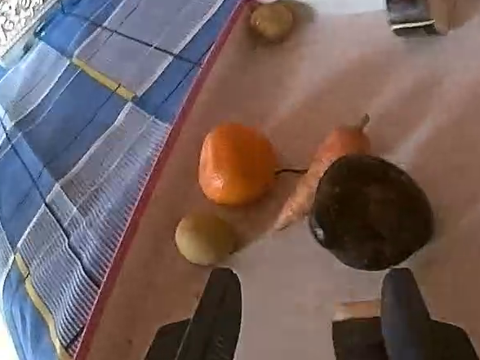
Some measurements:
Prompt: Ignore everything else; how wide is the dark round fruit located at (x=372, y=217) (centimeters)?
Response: 4.7 cm

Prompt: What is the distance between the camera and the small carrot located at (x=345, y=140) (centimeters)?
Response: 22.6 cm

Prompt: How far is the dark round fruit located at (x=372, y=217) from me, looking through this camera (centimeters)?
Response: 18.8 cm

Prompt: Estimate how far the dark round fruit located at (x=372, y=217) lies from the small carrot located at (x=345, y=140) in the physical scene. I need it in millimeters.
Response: 49 mm

